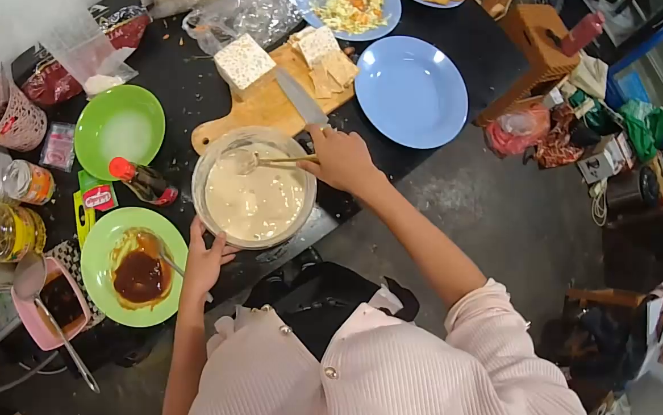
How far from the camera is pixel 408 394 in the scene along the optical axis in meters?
0.21

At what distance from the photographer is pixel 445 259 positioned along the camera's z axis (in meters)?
0.39

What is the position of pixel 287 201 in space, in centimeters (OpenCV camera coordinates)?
(-7.2, -0.9, 56.5)

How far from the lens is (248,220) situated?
1.817ft

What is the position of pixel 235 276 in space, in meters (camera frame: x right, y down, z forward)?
(-0.152, 0.115, 0.547)

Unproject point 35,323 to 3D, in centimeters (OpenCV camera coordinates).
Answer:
(-47.0, 21.7, 40.2)

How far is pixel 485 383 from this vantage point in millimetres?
207

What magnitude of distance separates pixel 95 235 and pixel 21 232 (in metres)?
0.14

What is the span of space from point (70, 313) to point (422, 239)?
1.863ft

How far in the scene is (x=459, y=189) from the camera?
1.49m

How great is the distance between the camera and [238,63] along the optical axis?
0.50m

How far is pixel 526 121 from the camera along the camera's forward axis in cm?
147.3

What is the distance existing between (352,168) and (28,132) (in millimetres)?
591

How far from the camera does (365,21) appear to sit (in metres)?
0.62

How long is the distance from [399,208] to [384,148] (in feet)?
0.74

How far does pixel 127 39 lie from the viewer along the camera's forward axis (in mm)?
507
